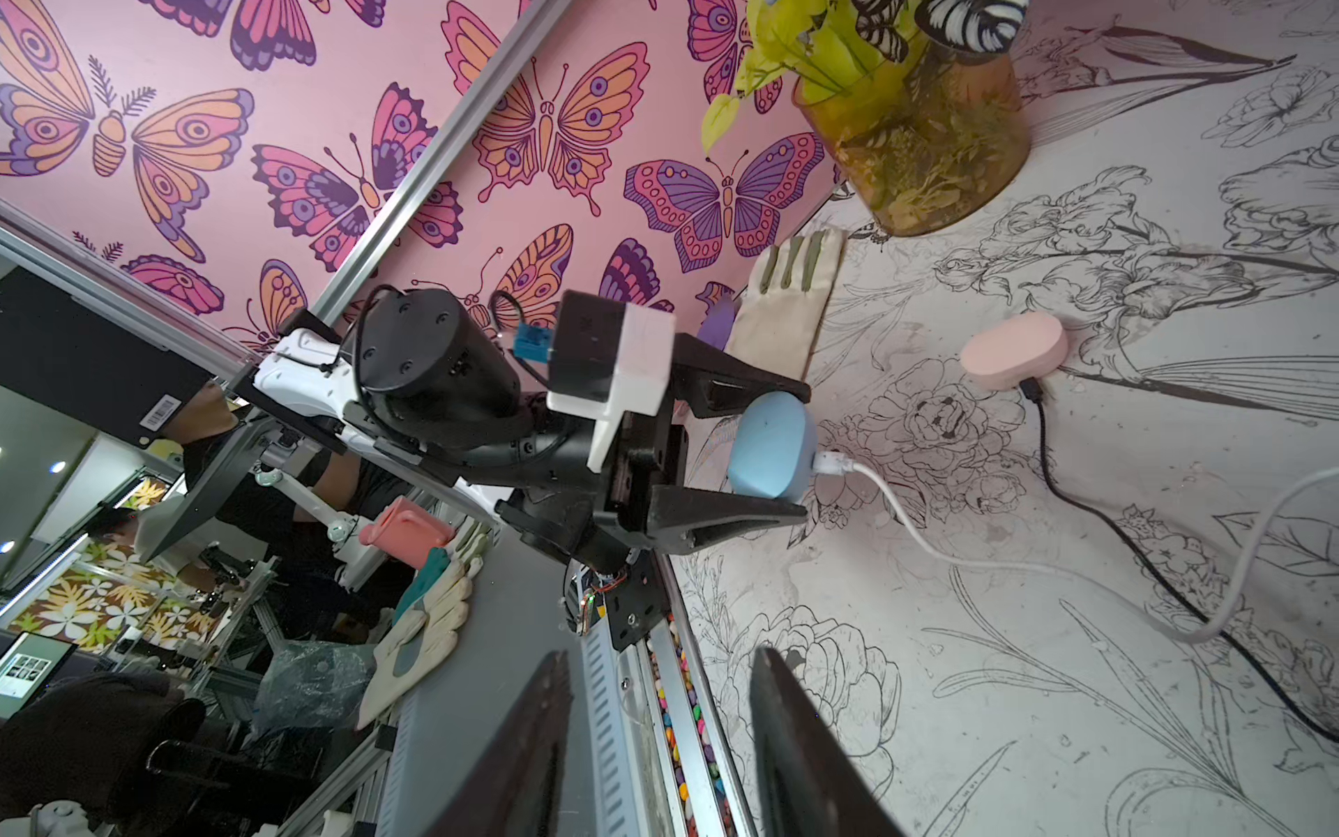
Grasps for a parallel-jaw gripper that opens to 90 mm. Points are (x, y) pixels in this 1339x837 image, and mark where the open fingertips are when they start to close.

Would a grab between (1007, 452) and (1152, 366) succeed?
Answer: No

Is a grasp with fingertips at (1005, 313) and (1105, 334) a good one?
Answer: No

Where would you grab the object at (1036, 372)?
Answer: [[955, 386], [1087, 335]]

